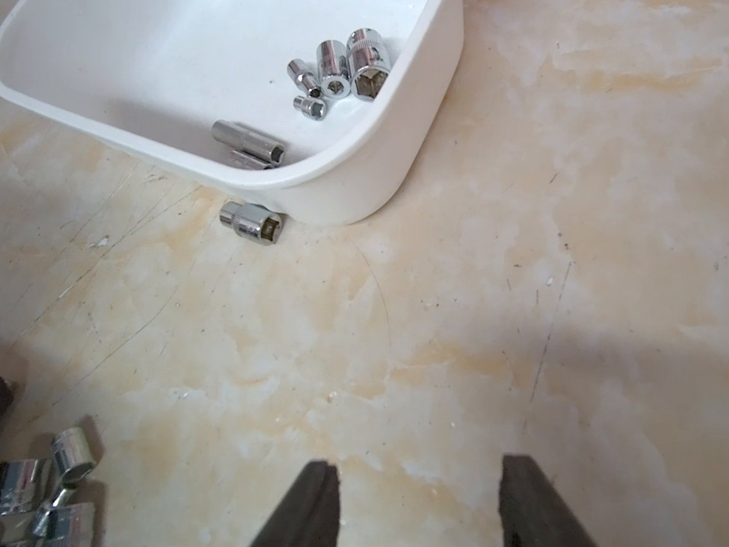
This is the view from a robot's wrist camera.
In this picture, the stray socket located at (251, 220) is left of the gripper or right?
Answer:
Left
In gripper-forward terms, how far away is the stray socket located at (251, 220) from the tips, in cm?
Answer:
13.5 cm
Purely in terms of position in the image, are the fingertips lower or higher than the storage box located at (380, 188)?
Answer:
Lower
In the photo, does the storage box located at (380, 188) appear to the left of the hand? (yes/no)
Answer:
Yes
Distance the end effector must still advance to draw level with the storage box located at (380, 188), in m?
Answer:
0.121 m
